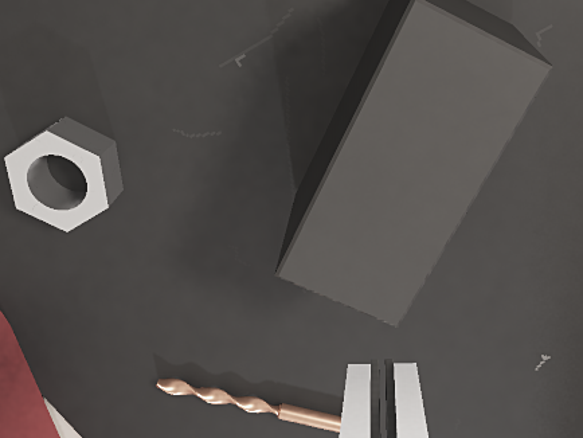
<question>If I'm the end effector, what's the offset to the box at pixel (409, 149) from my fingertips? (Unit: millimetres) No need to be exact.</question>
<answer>Right by 6 millimeters, up by 10 millimeters, forward by 66 millimeters.</answer>
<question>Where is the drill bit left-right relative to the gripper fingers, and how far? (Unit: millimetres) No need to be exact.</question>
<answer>Left by 40 millimeters.</answer>
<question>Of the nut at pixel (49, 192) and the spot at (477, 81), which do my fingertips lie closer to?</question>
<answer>The spot at (477, 81).</answer>
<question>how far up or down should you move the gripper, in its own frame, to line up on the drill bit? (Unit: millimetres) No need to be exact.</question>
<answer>Down by 96 millimeters.</answer>
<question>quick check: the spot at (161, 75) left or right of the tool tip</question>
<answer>Left.</answer>
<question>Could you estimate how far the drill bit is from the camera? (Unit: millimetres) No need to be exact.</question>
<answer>243 millimeters.</answer>
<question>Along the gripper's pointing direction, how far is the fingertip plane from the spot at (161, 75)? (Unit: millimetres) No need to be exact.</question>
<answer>118 millimeters.</answer>
